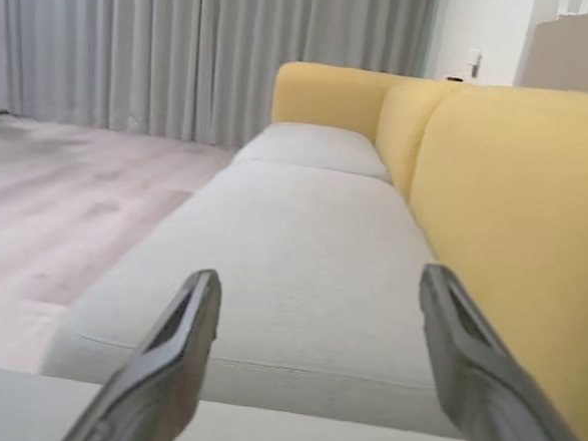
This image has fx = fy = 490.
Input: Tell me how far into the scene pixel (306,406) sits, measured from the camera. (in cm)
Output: Approximately 53.6 cm
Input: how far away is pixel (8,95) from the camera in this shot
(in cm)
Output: Approximately 369.3 cm
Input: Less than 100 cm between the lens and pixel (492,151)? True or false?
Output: True
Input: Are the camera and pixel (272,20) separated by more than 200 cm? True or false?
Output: True
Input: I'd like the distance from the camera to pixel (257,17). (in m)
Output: Approximately 3.461 m
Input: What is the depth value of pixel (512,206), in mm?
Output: Approximately 713 mm
